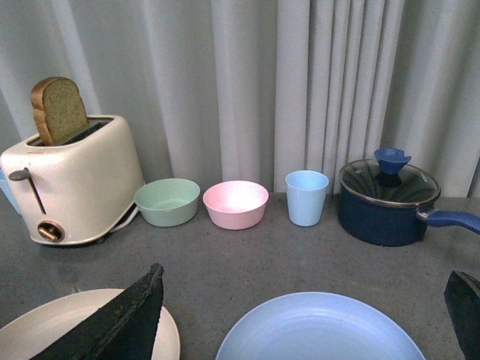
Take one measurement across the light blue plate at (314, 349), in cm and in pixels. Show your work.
True size ≈ 21.2 cm
Edges: (219, 348), (418, 348)
Size in pixels = 418 − 219 = 199 px
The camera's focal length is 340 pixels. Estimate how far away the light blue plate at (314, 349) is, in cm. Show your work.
Distance = focal length × true size / size in pixels = 340 × 21.2 / 199 = 36.2 cm
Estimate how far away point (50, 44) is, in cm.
61.3
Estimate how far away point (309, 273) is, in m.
0.51
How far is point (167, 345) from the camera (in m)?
0.37
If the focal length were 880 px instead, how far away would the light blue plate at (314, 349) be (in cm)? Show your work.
Distance = focal length × true size / size in pixels = 880 × 21.2 / 199 = 93.7 cm
